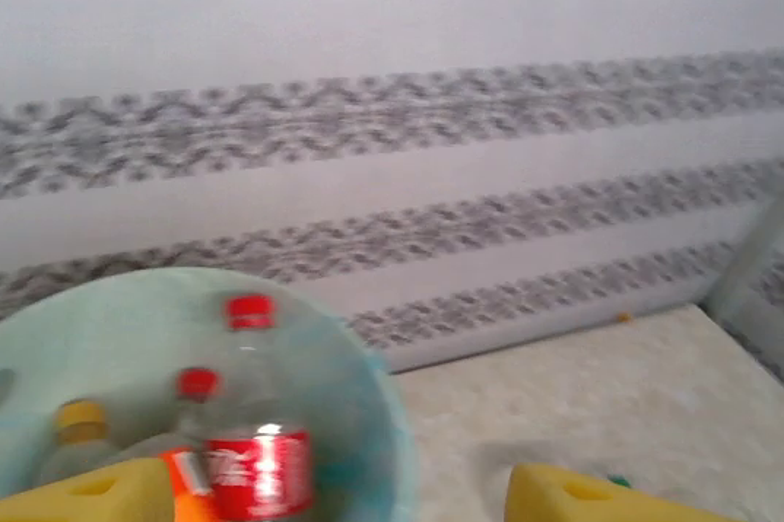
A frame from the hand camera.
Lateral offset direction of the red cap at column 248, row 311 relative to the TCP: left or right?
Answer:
left
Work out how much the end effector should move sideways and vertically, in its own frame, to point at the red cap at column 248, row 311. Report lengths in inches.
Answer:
2.2 in to the left, then 4.0 in down
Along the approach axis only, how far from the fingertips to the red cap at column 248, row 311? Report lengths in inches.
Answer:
9.6 in
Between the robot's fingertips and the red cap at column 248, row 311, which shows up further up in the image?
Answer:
the red cap at column 248, row 311
